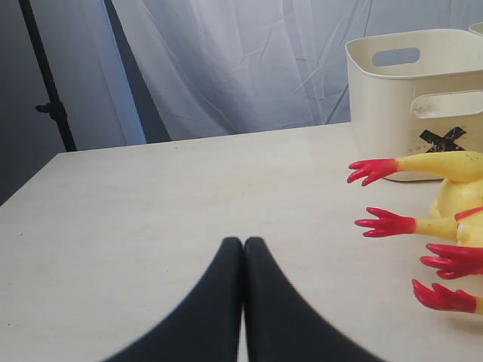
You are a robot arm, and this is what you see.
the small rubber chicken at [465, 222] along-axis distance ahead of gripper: 6.3 in
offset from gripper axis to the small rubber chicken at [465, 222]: 6.9 in to the right, 3.0 in down
